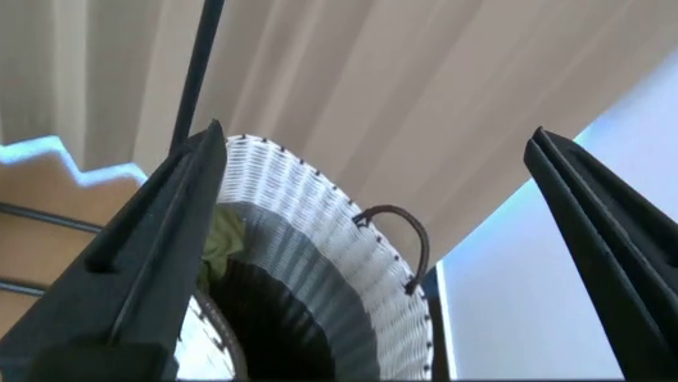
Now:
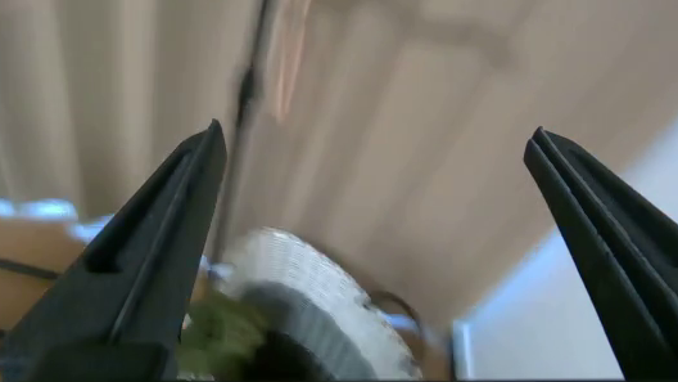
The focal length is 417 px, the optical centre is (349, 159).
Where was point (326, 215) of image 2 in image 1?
[302, 135]
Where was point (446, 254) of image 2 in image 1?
[428, 187]
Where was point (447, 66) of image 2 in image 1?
out of view
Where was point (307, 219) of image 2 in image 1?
[280, 139]
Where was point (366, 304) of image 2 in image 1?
[357, 219]
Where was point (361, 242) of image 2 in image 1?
[338, 171]
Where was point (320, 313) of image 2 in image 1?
[297, 236]
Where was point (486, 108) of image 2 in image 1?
[496, 12]
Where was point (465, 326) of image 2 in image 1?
[441, 265]
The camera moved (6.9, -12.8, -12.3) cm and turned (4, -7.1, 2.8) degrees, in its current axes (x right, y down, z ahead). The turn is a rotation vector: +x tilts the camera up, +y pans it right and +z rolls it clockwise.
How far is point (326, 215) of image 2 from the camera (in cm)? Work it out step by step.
Same point in image 1: (302, 135)
Lens distortion: small
Without the rotation = (302, 135) rotated by (-4, 7.1, -2.8) degrees = (354, 165)
Shift in y = 165 - 215 = -50 px
Pixels from centre = 165 - 159 = 6 px
Depth = (focal length * move down - pixels from centre * move ahead) / shift = (417 * (-12.8) - 6 * (-12.3)) / (-50) = (-5337.6 - (-73.8)) / (-50) = -5263.8 / (-50) = 105.3 cm
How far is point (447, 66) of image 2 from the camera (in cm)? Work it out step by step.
Same point in image 1: out of view, so can't triangulate
Depth ≈ 80.6 cm
